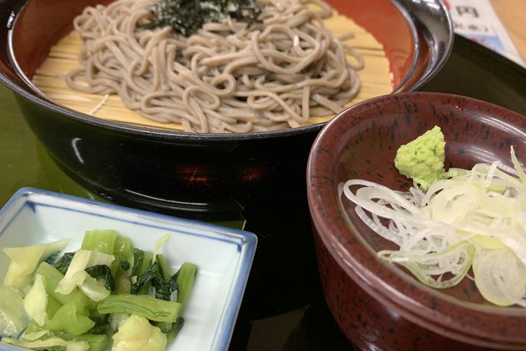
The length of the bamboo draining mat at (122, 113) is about 7.1 in.
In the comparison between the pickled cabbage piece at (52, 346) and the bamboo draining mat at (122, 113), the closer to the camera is the pickled cabbage piece.
